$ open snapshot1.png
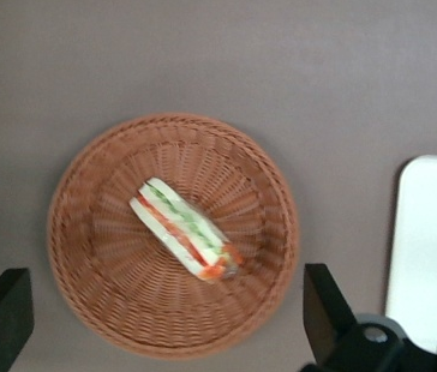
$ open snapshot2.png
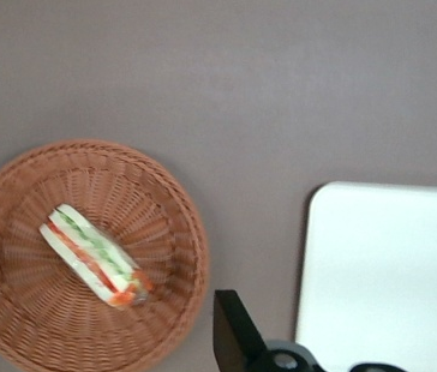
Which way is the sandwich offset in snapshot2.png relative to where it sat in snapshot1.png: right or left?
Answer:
Left.
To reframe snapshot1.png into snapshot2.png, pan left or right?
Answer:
Right.
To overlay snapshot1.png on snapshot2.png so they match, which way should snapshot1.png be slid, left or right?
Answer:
Left.
